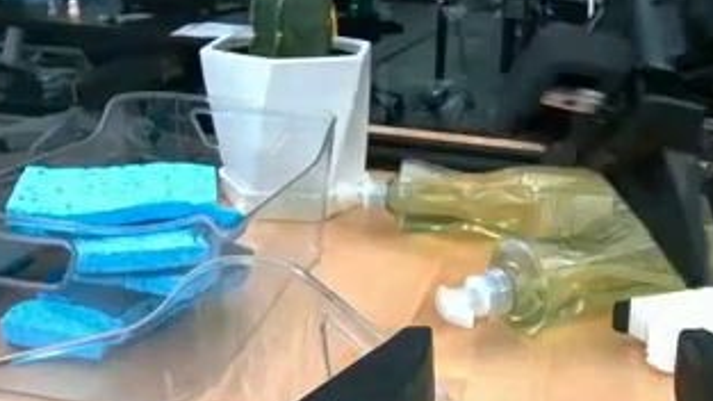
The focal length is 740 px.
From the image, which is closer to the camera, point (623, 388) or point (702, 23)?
point (702, 23)

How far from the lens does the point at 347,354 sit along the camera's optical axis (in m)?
0.448

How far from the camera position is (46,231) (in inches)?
15.48

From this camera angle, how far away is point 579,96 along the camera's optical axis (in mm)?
312

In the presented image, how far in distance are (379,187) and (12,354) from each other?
34.4 cm

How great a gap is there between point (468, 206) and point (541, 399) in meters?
0.230

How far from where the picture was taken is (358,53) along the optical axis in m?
0.625

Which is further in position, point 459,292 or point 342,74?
point 342,74

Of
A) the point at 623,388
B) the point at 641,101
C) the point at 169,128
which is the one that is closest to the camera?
the point at 641,101

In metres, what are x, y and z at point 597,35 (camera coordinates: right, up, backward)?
(0.102, 0.070, -0.302)

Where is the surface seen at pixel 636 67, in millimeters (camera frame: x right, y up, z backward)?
(120, 57, -302)

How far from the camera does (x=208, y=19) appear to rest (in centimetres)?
240.2

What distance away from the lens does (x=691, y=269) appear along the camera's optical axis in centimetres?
29.9

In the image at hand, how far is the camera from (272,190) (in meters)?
0.621

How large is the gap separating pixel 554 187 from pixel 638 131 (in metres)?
0.273

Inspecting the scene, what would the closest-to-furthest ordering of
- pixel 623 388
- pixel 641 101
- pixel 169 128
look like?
pixel 641 101, pixel 623 388, pixel 169 128

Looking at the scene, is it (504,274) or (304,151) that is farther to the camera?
(304,151)

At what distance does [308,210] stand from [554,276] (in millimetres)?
231

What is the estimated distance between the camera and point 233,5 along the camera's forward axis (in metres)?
2.538

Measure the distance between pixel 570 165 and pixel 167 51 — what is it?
197.4 cm

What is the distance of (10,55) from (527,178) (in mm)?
2889

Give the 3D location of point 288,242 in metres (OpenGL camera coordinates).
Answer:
(-0.050, -0.033, -0.589)

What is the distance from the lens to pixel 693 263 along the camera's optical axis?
297 millimetres
